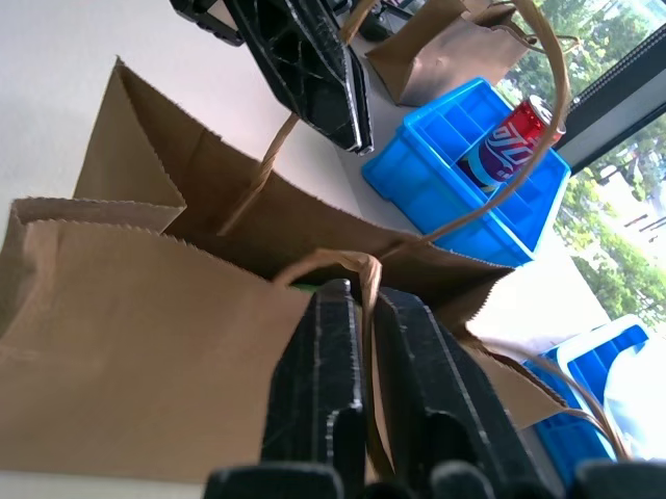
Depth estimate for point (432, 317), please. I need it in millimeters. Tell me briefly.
The distance between the lens and point (432, 317) is 76 millimetres.
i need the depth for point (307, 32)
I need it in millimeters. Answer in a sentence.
From where the picture was taken, point (307, 32) is about 116 millimetres away.
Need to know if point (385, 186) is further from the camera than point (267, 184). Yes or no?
Yes
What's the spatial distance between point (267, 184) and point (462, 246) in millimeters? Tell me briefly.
As the crow flies, point (267, 184) to point (462, 246) is 312 millimetres.
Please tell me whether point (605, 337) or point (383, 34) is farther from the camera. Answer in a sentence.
In terms of distance to the camera, between point (605, 337) and point (383, 34) the larger belongs to point (383, 34).
